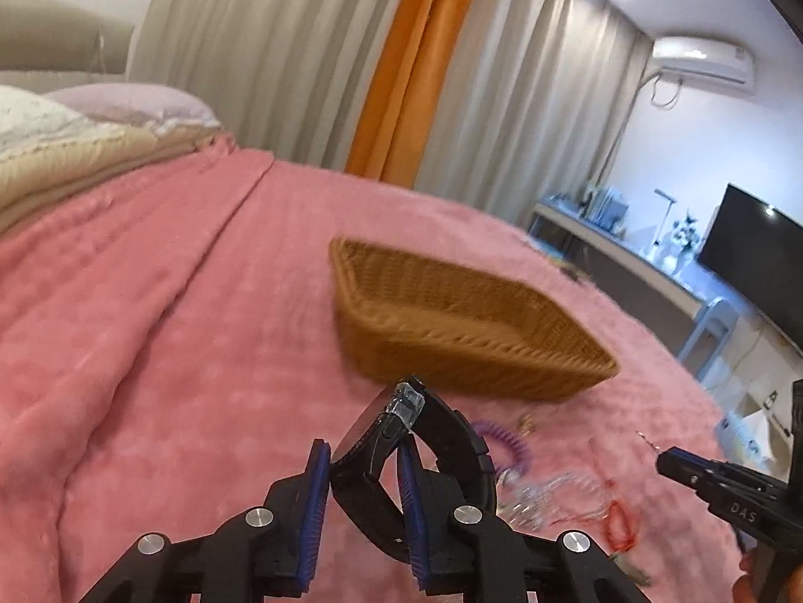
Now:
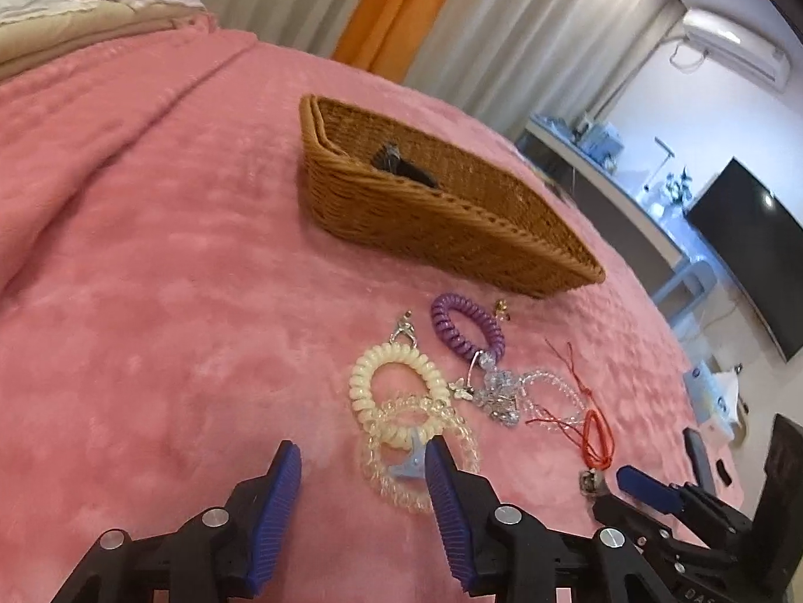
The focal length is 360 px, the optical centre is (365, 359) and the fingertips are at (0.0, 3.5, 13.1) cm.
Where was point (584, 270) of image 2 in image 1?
[597, 370]
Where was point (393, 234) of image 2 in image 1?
[423, 374]
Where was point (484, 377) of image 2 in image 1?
[511, 492]
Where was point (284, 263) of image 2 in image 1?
[334, 415]
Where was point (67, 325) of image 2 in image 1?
[156, 475]
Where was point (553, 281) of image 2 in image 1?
[570, 386]
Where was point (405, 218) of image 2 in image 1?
[432, 362]
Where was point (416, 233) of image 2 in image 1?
[443, 371]
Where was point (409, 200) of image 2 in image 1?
[434, 349]
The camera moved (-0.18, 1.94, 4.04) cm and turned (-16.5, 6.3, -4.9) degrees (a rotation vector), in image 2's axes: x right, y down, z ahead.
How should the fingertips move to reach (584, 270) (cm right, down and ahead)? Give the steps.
Same point in image 1: (597, 370)
Lens distortion: noticeable, but triangulation still works here
Without the rotation = (597, 370) rotated by (16.5, -6.3, 4.9) degrees = (552, 285)
Shift in x = 552 - 584 = -32 px
Pixels from centre = 552 - 365 = 187 px
Depth = (focal length * move right - pixels from centre * move ahead) / shift = (360 * (-0.18) - 187 * 4.04) / (-32) = (-64.8 - 755.48) / (-32) = -820.28 / (-32) = 25.6 cm
Right of the camera ≈ 18.5 cm
Down from the camera ≈ -7.5 cm
From the fingertips = (right, down, depth) - fingertips = (18.5, -7.5, 25.6) - (0.0, 3.5, 13.1) = (18.5, -11.0, 12.5) cm
Between the fingers? no
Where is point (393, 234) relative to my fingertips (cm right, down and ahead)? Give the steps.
Same point in image 1: (423, 374)
Lens distortion: too large to triangulate
Estimated depth ≈ 22.9 cm
Right of the camera ≈ 1.9 cm
Down from the camera ≈ -8.3 cm
From the fingertips = (right, down, depth) - fingertips = (1.9, -8.3, 22.9) - (0.0, 3.5, 13.1) = (1.9, -11.8, 9.8) cm
Between the fingers? no
